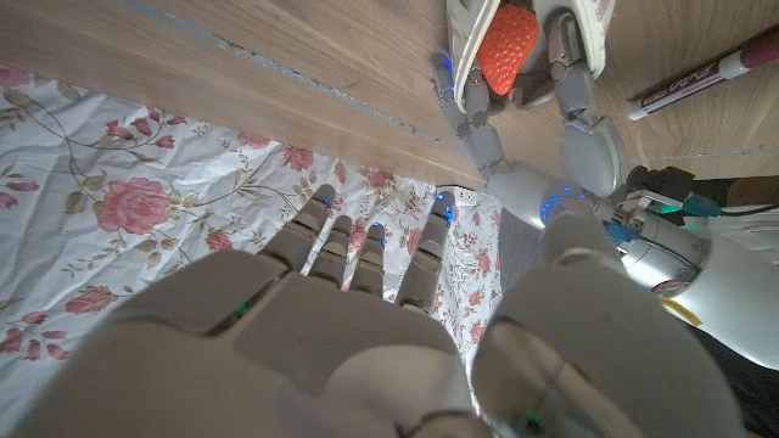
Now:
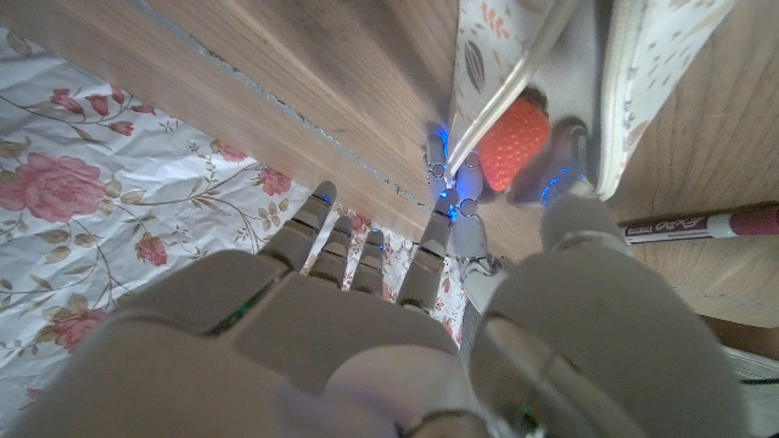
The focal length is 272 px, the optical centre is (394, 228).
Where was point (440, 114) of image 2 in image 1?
[441, 39]
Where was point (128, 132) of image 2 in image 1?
[171, 144]
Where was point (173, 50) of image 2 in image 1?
[198, 53]
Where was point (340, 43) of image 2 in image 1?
out of view
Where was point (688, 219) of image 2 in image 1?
[700, 69]
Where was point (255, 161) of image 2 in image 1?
[277, 143]
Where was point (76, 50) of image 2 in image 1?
[115, 81]
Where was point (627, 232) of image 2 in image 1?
[643, 103]
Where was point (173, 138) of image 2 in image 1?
[206, 140]
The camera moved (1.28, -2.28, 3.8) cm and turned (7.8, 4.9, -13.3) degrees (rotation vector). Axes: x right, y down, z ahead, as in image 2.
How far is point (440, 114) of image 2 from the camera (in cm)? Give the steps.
Match in image 1: (441, 39)
Lens distortion: small, but non-square pixels can throw off triangulation
Depth: about 20.2 cm
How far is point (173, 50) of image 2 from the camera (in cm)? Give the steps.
Match in image 1: (198, 53)
Lens distortion: small, but non-square pixels can throw off triangulation
Depth: about 23.5 cm
